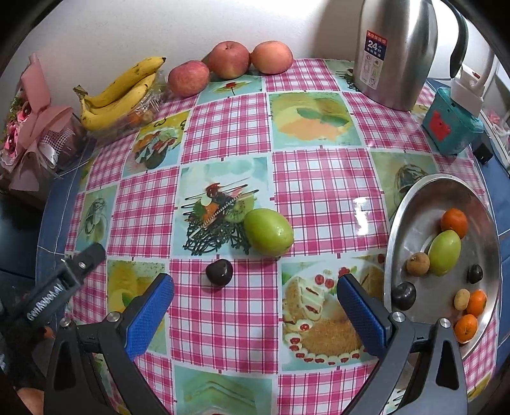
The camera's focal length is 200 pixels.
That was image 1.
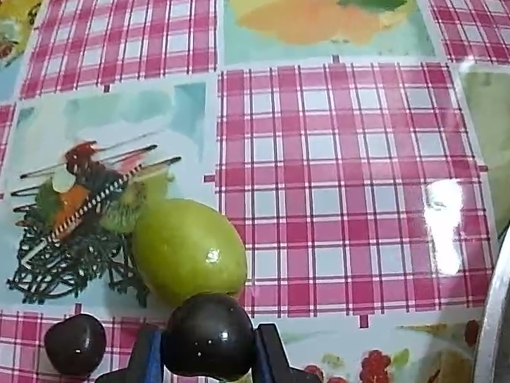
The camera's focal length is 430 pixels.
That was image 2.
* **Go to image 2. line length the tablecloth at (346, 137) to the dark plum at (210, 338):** 0.12 metres
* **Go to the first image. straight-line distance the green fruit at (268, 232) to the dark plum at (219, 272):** 0.06 metres
